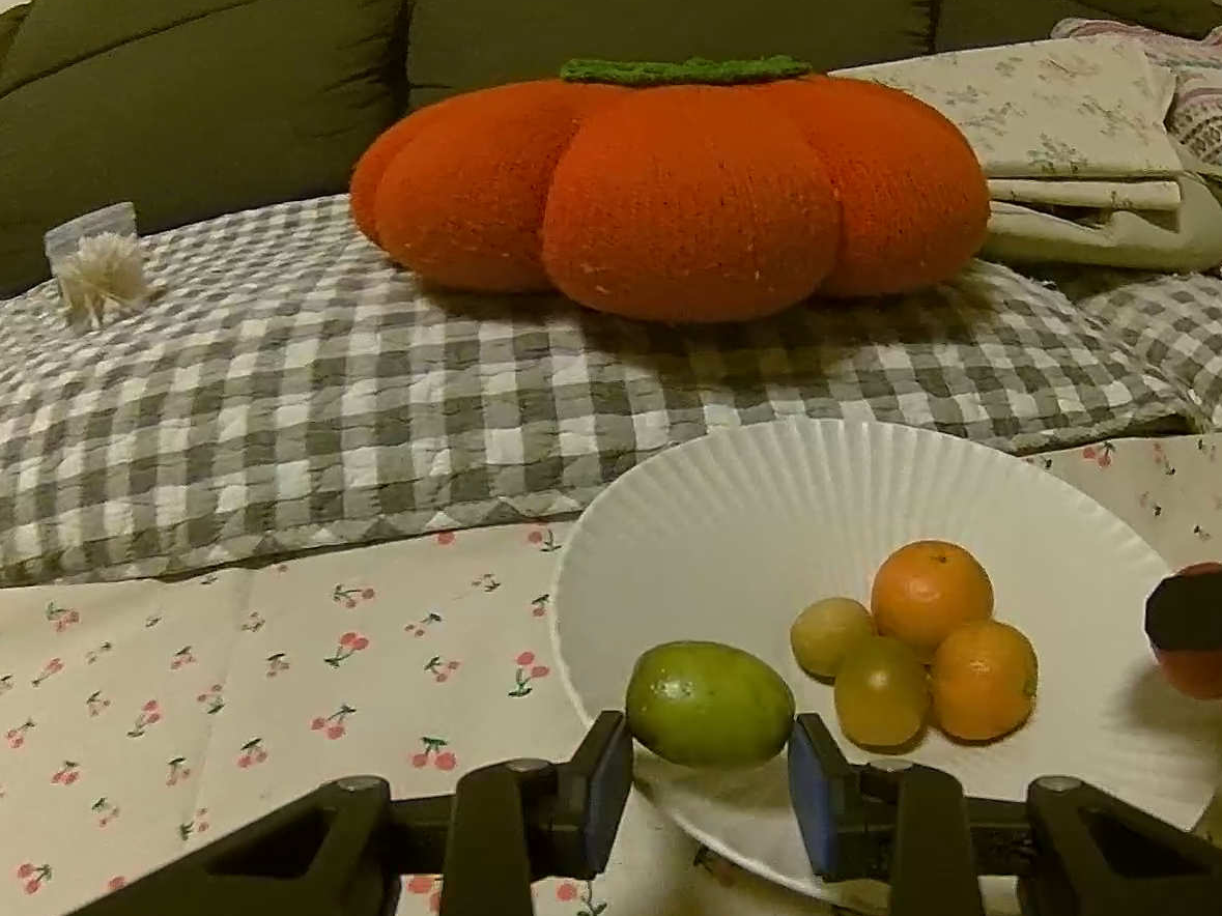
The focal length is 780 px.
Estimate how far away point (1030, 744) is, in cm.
21.2
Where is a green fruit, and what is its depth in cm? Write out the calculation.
Position in the image: (712, 706)
Opposite edges: (625, 704), (793, 704)
Apparent span = 793 - 625 = 168 px
True span ≈ 3.2 cm
Distance from the camera = focal length × true span / apparent span = 780 × 3.2 / 168 = 14.9 cm
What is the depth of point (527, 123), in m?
0.300
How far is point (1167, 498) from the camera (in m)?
0.327
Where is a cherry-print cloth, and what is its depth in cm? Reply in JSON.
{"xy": [96, 730], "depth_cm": 21.1}
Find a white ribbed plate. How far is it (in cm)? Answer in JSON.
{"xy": [735, 528], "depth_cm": 26.5}
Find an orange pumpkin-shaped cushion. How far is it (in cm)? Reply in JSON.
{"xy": [672, 192], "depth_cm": 28.0}
